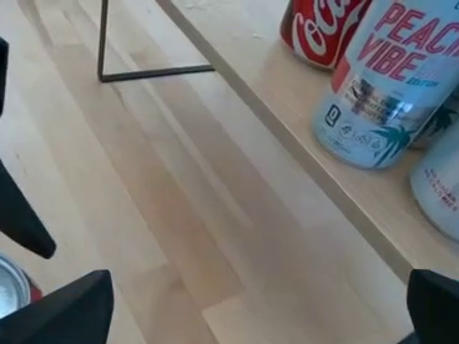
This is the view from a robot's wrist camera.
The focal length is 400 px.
Tap the white can at <423, 38> on its left side, camera view. Does the white can at <423, 38> end up closer or farther, relative to the red Coca-Cola can at <319, 23>?
Farther.
Filling the blank in 'the white can at <423, 38> is to the ___ of the red Coca-Cola can at <319, 23>', which word makes it true, left or right?
Right.
Considering only the red Coca-Cola can at <319, 23> and the white can at <423, 38>, is the red Coca-Cola can at <319, 23> in the foreground or the background?
The background.
